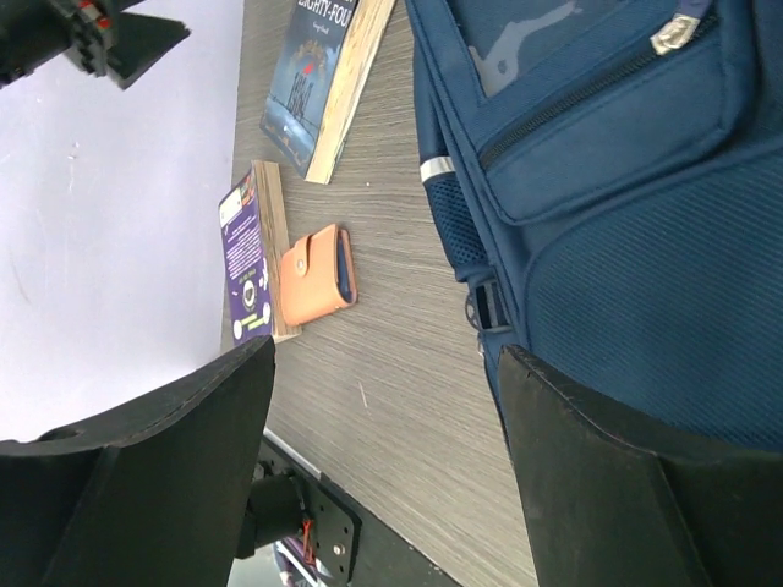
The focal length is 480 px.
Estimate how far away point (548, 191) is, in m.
0.218
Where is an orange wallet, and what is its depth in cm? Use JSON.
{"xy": [316, 275], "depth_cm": 45.0}
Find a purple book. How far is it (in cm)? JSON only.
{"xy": [246, 264], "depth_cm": 54.9}
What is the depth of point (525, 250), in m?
0.238
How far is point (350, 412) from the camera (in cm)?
44.4
